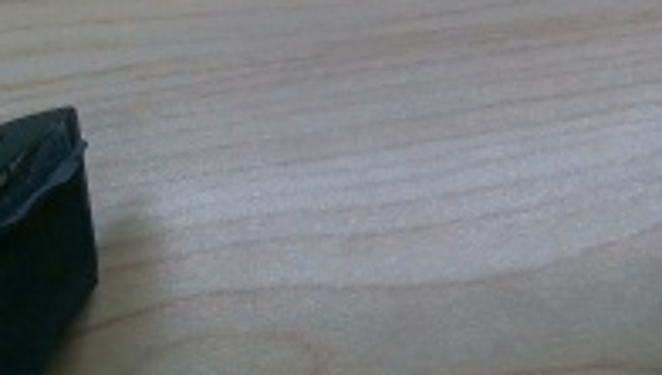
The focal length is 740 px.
**Tell me if pixel x=366, y=28 is nearer to the camera than 20 cm. (yes/no)**
yes

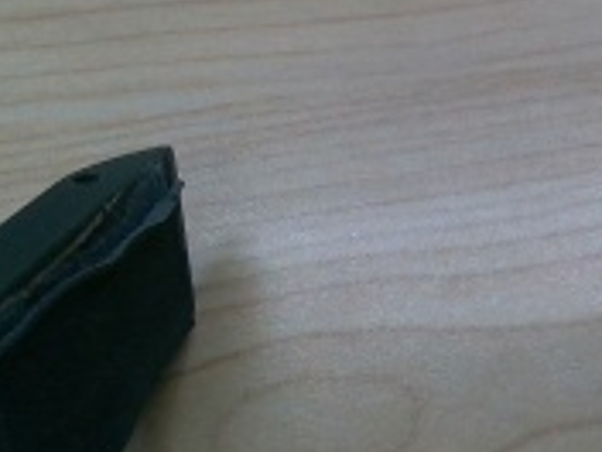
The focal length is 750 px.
**Tell me if pixel x=292, y=5 is nearer to the camera than 29 cm. (yes/no)**
yes

